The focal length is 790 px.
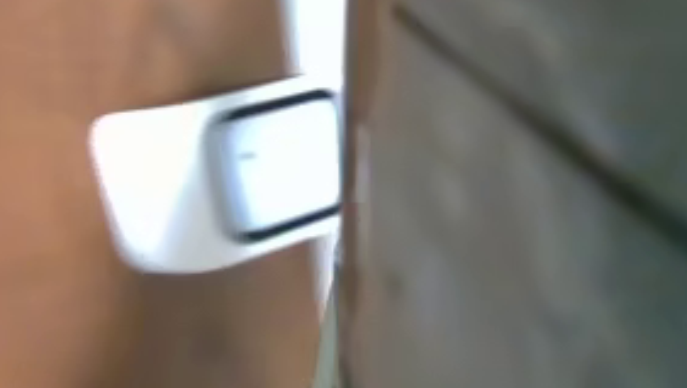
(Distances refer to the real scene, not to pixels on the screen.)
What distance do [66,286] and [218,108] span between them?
0.124 meters

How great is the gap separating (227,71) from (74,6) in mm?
107

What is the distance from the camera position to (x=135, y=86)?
0.454 m

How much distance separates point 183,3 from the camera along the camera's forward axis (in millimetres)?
478

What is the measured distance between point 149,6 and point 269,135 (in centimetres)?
11.1

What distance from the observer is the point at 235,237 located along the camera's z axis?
0.423 meters

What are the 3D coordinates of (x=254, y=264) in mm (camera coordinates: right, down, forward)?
(-57, 46, 529)

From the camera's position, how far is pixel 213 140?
409mm

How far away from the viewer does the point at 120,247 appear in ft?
1.484

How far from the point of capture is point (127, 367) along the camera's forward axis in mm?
461

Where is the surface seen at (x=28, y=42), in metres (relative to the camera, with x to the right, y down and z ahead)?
(-0.158, -0.077, 0.408)

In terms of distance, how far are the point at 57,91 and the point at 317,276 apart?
230 millimetres

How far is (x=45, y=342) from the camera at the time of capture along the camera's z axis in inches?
16.66

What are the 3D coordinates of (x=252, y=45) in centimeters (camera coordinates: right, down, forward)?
(-5.8, -9.7, 51.8)

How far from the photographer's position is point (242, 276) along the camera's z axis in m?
0.522

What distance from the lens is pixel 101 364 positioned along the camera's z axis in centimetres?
44.8

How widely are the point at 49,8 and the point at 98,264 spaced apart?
0.138m
